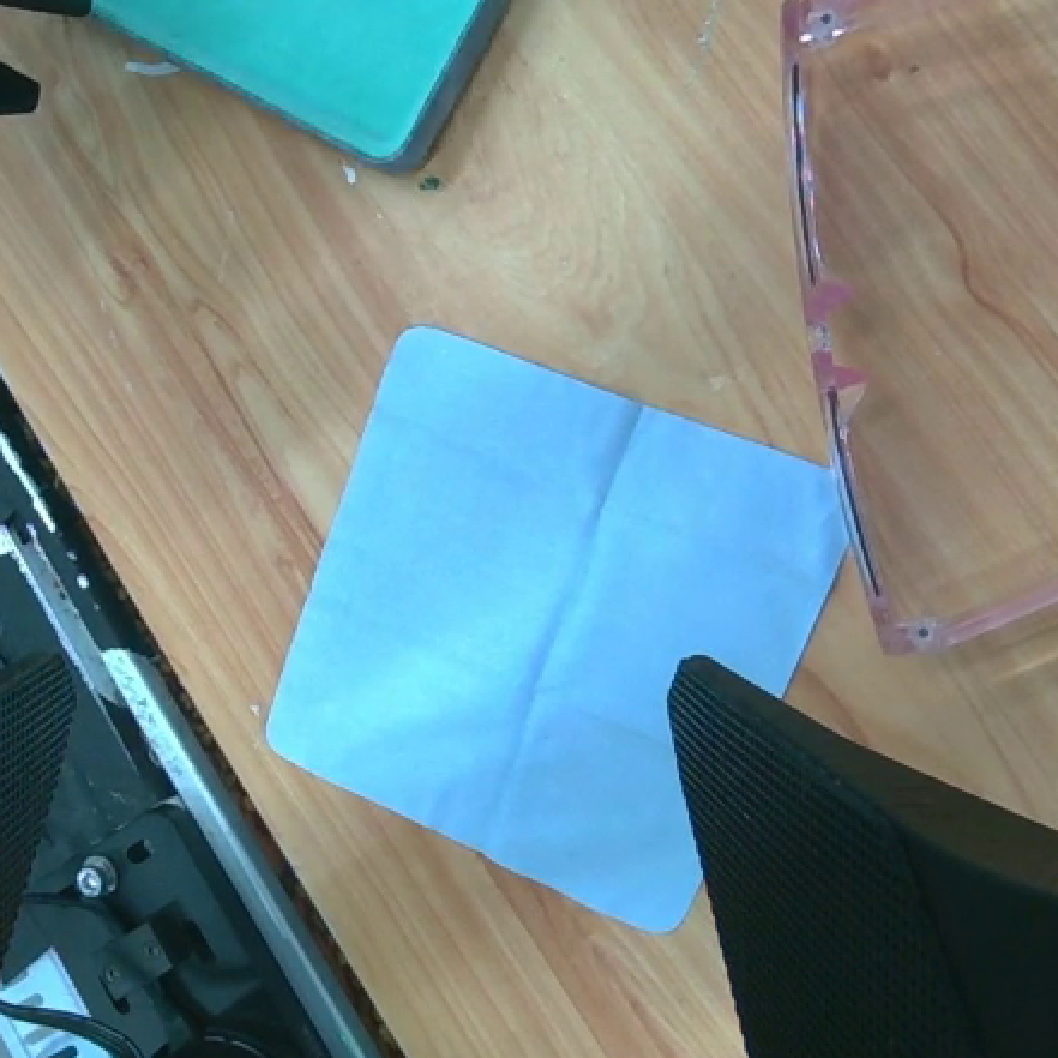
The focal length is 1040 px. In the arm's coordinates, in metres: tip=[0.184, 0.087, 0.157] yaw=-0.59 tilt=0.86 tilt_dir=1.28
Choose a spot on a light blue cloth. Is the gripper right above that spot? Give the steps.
Light blue cloth: pixel (581, 540)
Spot straight below the gripper: (554, 588)
Error right in the image ~ 0.008 m
Error up in the image ~ 0.014 m
Image right, in the arm's axes = (cos(yaw), sin(yaw)) = (cos(-0.59), sin(-0.59)) = (0.831, -0.556)
Image up, in the arm's axes = (-sin(yaw), cos(yaw)) = (0.556, 0.831)
Move = error right * image right + error up * image up = 0.008 * (0.831, -0.556) + 0.014 * (0.556, 0.831) = (0.014, 0.007) m
Target = tip + move = (0.184, 0.087) + (0.014, 0.007) = (0.198, 0.094) m
Length of the move = sqrt(0.014**2 + 0.007**2) = 0.016 m
Lined up (within 0.02 m)? 0.016 < 0.02, so yes
